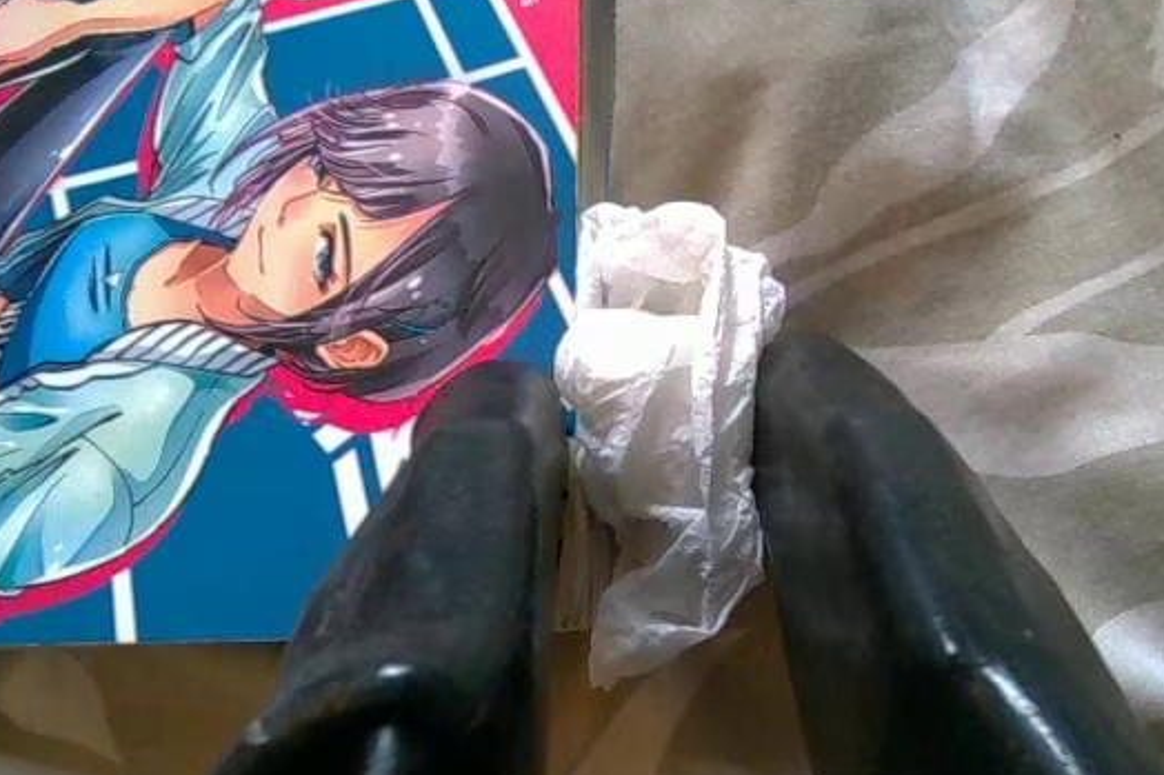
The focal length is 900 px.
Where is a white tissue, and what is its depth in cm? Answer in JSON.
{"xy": [680, 309], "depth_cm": 11.5}
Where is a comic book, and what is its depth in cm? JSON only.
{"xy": [256, 138], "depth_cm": 13.5}
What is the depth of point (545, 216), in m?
0.11
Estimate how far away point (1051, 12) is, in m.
0.12
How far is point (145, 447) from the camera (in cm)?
12.3
